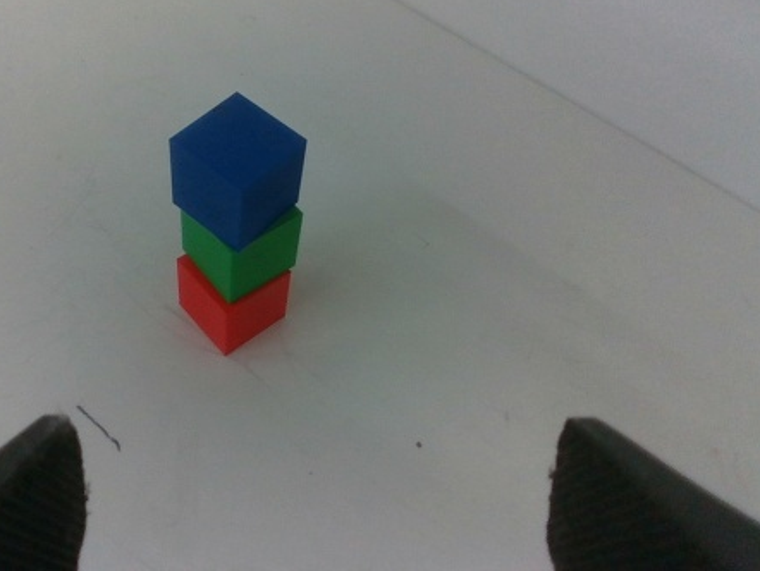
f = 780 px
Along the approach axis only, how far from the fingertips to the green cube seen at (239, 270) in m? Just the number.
0.301
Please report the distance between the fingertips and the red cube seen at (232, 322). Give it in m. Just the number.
0.352
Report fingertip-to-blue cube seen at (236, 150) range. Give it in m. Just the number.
0.280
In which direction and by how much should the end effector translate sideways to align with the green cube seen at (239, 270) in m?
left by 0.031
